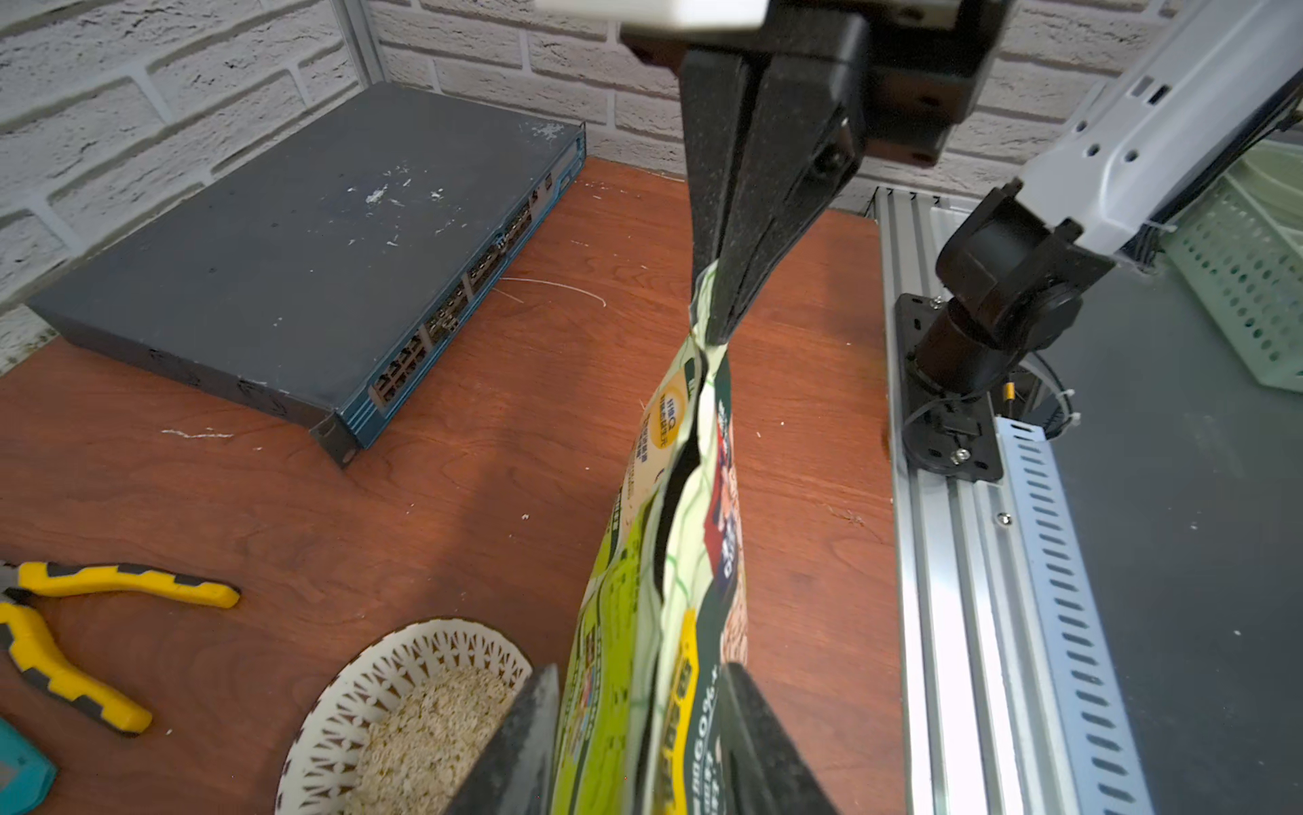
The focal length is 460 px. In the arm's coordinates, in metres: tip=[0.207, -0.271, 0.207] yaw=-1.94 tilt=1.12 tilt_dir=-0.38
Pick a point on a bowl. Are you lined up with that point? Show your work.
Bowl: at (366, 676)
Spot straight below the gripper: (642, 678)
Error right in the image ≈ -0.135 m
Error up in the image ≈ 0.026 m
Image right, in the arm's axes = (cos(yaw), sin(yaw)) = (cos(-1.94), sin(-1.94)) = (-0.361, -0.933)
Image up, in the arm's axes = (-sin(yaw), cos(yaw)) = (0.933, -0.361)
Move = error right × image right + error up × image up = -0.135 × (-0.361, -0.933) + 0.026 × (0.933, -0.361) = (0.073, 0.117) m
Goal = tip + move = (0.207, -0.271) + (0.073, 0.117) = (0.280, -0.154) m
Length of the move = √(0.073² + 0.117²) = 0.138 m
Lined up (within 0.02 m)? 0.138 ≥ 0.02, so no
